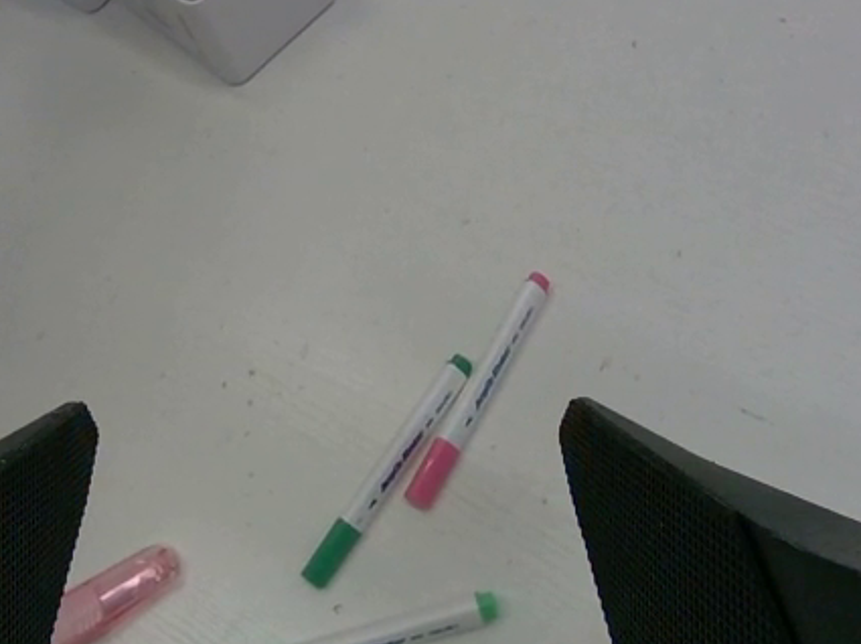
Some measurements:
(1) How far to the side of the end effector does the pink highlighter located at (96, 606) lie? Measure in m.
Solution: Estimate: 0.107 metres left.
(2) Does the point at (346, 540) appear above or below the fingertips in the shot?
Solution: The point at (346, 540) appears below the fingertips in the shot.
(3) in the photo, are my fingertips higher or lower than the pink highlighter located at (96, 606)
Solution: The fingertips are higher in the photo.
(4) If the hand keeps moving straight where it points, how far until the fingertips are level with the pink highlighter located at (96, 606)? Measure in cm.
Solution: Around 4.5 centimetres forward.
